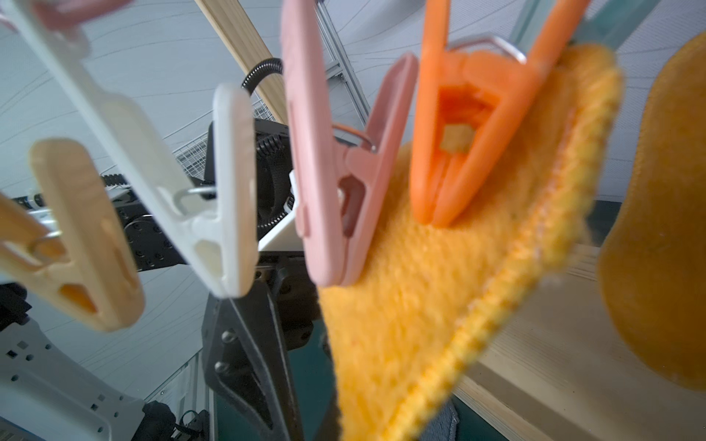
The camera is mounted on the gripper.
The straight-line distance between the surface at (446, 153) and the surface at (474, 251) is 2.4 centimeters.
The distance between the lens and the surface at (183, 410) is 52.6 centimeters.
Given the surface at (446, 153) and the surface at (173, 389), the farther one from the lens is the surface at (173, 389).
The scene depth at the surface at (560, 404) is 26.8 centimeters.
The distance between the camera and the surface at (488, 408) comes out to 6.2 centimeters.
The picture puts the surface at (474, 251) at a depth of 6.1 centimeters.
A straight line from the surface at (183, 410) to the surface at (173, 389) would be 9.5 centimeters long.
